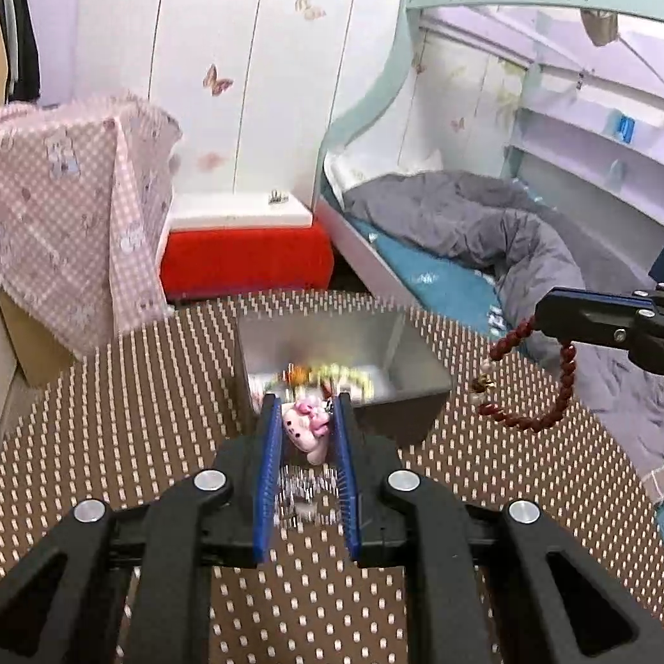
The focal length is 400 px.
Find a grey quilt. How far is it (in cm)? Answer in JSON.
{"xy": [483, 223], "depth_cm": 116.5}
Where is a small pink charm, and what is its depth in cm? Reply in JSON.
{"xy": [305, 419], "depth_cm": 12.8}
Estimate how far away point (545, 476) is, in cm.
26.7
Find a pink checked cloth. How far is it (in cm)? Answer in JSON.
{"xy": [64, 194], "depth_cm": 78.7}
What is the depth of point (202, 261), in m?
1.427
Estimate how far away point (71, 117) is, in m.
0.758
